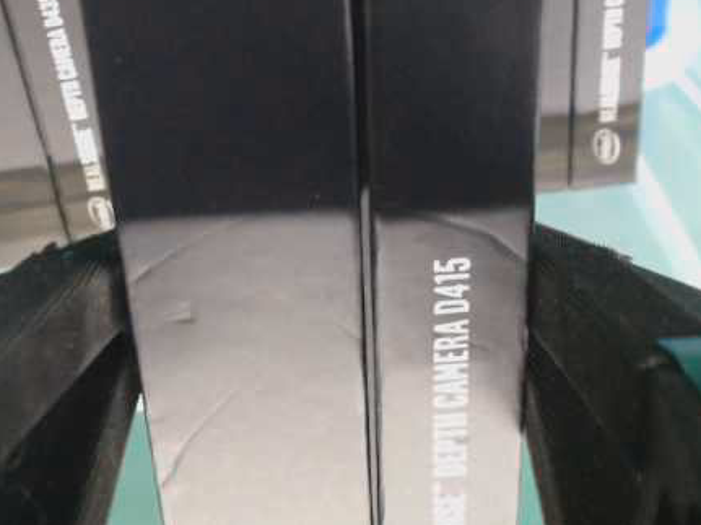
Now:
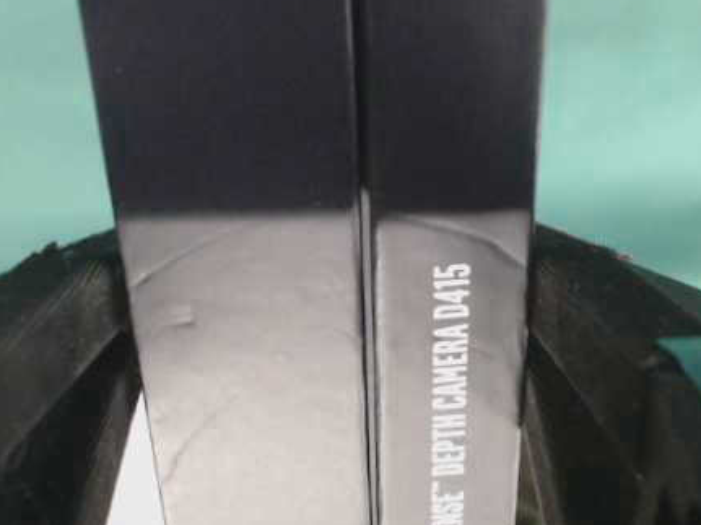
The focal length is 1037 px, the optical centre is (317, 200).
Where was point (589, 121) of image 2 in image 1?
hidden
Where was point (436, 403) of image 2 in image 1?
moved
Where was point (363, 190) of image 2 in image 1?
moved
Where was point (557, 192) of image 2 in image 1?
hidden
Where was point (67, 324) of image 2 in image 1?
on the gripper
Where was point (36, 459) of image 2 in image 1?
on the gripper
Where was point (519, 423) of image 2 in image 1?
moved
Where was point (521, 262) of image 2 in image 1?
moved
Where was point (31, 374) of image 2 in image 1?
on the gripper
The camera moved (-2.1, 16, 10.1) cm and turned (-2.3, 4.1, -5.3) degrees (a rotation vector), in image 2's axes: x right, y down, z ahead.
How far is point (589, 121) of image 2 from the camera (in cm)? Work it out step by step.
Match in image 1: hidden, so can't triangulate
Estimated depth ~ 44.7 cm
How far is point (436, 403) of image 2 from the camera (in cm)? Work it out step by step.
Match in image 1: it moved, so can't triangulate
Estimated depth ~ 14.2 cm
